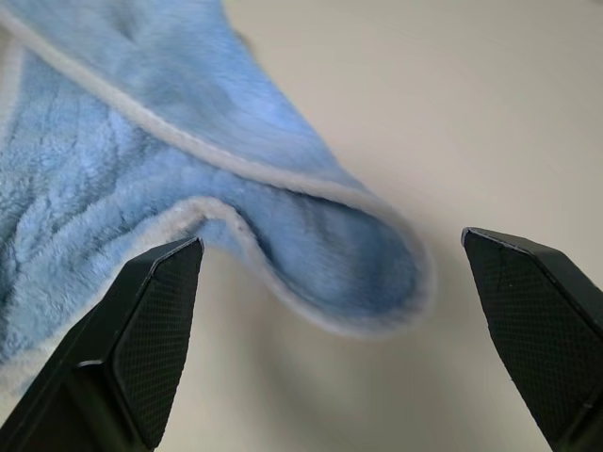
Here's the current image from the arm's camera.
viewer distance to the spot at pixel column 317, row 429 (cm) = 11.3
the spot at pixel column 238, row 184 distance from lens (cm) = 15.6
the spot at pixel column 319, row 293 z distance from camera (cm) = 13.4
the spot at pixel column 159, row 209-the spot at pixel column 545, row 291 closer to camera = spot at pixel column 545, row 291
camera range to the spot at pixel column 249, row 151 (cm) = 16.5
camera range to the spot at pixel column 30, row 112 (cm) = 15.8
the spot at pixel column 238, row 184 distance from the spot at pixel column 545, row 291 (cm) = 11.6
